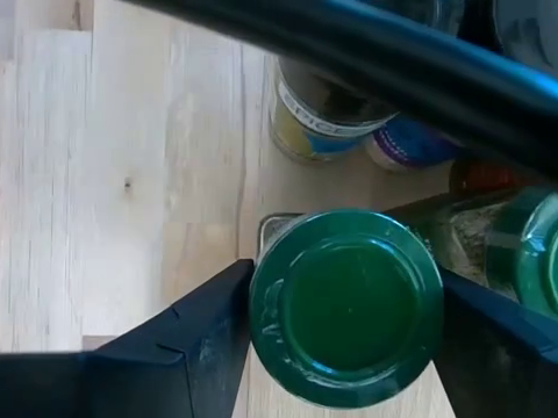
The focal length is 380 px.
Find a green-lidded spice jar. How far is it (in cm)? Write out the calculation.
Location: (347, 304)
Edges: (249, 308), (442, 308)
Size in the image = 442 - 249 = 193 px
True size ≈ 4.2 cm
Depth = focal length * true size / size in the image = 380 * 4.2 / 193 = 8.3 cm
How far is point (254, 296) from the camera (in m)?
0.082
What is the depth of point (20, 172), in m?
0.217
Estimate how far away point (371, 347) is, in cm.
8.1
